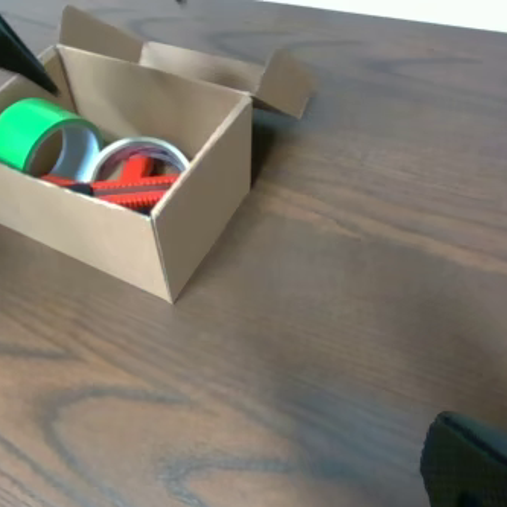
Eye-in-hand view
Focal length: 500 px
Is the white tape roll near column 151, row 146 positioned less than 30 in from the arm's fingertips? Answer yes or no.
Yes.

